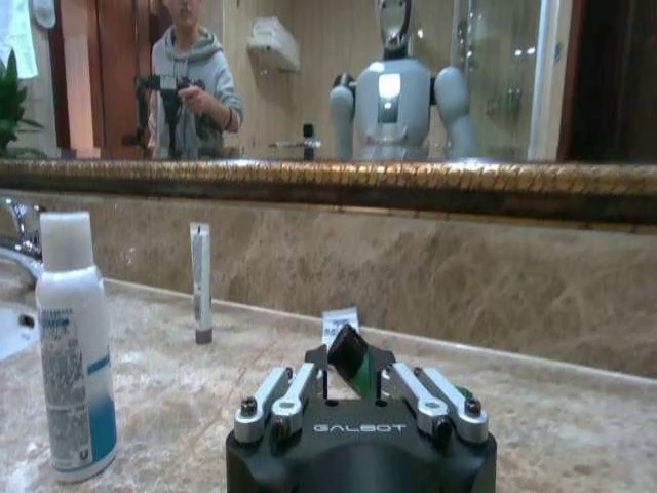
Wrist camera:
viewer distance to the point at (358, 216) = 18.7 in
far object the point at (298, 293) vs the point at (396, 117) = The point at (396, 117)
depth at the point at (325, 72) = 119.7 in
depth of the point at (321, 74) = 120.3 in
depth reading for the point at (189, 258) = 23.2 in
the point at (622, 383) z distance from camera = 14.5 in
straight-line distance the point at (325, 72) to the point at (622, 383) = 118.7 in
